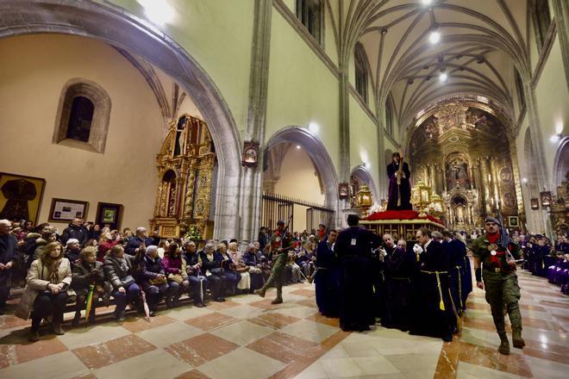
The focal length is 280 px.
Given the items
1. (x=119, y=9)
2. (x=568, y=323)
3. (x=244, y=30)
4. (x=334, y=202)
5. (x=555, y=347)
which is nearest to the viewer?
(x=555, y=347)

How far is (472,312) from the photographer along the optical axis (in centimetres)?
471

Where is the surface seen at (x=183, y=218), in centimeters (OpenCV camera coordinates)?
(-403, 115, 1103)

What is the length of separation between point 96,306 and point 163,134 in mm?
10554

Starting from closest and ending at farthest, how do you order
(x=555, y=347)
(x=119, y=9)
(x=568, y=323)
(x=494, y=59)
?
(x=555, y=347), (x=568, y=323), (x=119, y=9), (x=494, y=59)

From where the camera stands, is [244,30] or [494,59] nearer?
[244,30]

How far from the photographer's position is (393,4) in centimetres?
1400

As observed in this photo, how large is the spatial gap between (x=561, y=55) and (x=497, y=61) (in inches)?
441

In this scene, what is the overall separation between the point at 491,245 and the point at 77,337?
4.94 m

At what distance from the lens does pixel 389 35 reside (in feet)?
52.5

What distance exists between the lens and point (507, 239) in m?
3.16

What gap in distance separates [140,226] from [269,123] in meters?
7.46

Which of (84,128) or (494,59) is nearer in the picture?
(84,128)

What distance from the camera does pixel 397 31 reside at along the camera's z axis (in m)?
15.9

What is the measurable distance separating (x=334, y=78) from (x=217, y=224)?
941cm

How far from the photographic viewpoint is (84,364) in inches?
101

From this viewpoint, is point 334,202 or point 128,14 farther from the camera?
point 334,202

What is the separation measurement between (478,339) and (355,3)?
47.1ft

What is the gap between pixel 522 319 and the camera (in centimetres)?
427

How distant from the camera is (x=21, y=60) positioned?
8.77 metres

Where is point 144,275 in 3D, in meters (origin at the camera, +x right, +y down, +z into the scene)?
(-2.20, 1.35, 4.36)

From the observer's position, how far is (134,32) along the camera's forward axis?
222 inches

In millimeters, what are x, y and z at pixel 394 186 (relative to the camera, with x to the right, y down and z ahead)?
(3085, -85, 7781)
